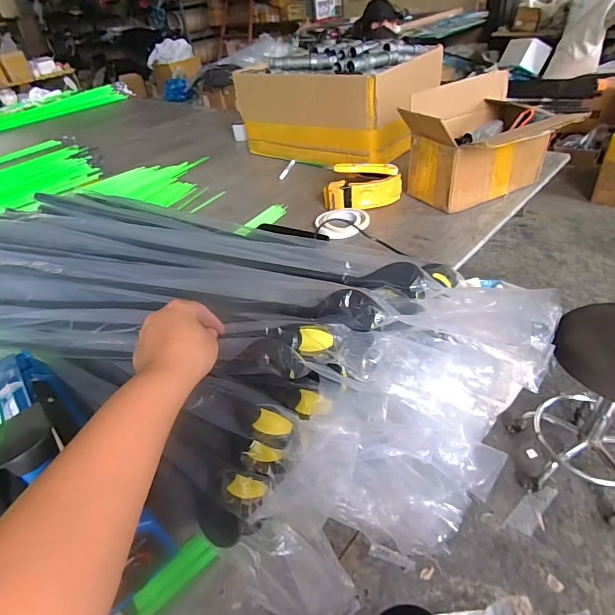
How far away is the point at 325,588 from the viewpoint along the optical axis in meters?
0.39

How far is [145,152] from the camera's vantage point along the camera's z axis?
138.8 centimetres

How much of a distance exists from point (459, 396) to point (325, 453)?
5.34 inches

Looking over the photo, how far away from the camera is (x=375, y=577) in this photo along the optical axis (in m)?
1.00

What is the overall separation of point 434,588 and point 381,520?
0.82 m

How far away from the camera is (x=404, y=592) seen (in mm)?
970

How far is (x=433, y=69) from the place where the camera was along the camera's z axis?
1.01m

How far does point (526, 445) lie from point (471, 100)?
0.97 metres

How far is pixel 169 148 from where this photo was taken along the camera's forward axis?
140.2 centimetres

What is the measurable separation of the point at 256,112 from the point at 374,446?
1.04 meters

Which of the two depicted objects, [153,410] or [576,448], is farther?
[576,448]

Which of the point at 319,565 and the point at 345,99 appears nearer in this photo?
the point at 319,565

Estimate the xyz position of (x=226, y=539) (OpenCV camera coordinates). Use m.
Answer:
(-0.072, 0.206, 0.357)

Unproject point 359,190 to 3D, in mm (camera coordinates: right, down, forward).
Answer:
(111, -247, 854)

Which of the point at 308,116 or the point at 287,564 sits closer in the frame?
the point at 287,564

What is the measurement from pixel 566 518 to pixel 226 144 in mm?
1472

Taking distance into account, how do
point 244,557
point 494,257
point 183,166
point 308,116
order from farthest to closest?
1. point 494,257
2. point 183,166
3. point 308,116
4. point 244,557

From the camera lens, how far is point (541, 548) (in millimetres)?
994

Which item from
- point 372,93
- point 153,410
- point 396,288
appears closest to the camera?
point 153,410

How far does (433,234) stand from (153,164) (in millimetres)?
937

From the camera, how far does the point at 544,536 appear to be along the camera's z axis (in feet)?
3.32

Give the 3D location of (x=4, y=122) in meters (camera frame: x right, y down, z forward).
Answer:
(-1.600, -0.974, 2.128)

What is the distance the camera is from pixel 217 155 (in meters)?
1.30
